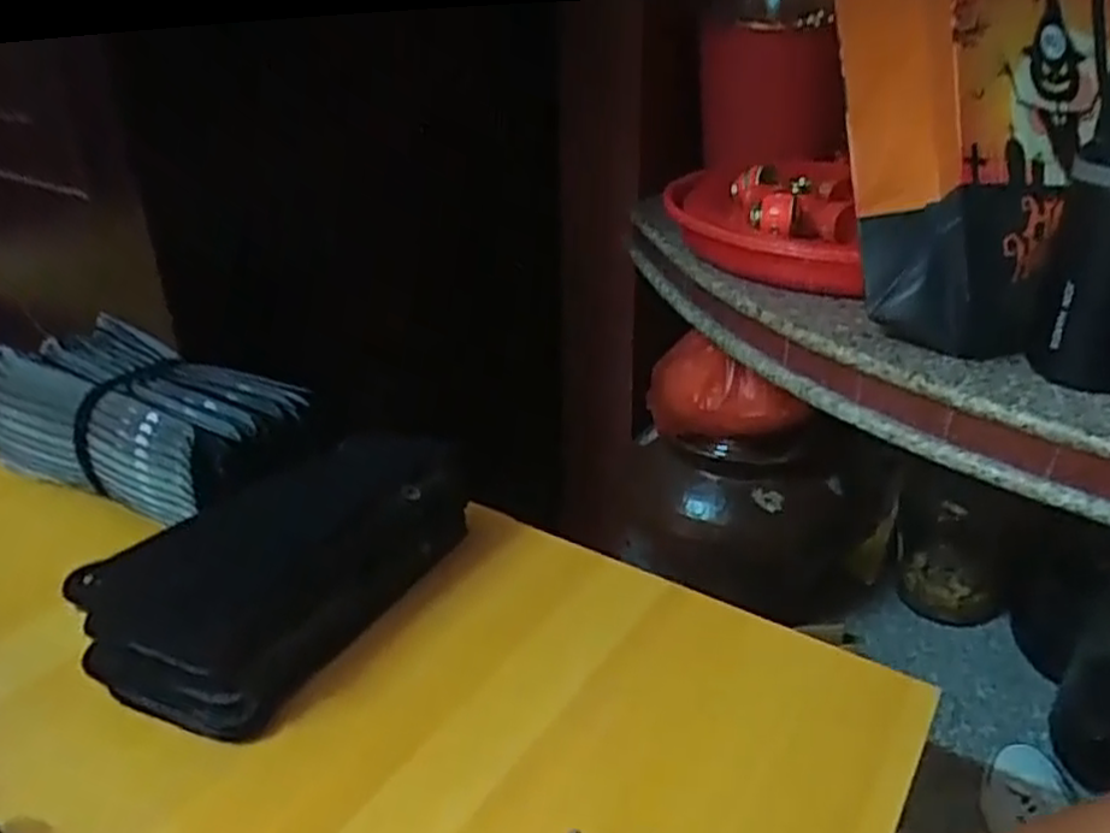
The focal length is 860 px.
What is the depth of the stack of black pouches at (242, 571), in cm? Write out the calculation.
Edges: (85, 671), (465, 486)
Actual size ~ 23.9 cm
Size in the image = sqrt((465 - 85)**2 + (671 - 486)**2) = 423 px
Distance from the camera = focal length * actual size / size in the image = 860 * 23.9 / 423 = 48.6 cm
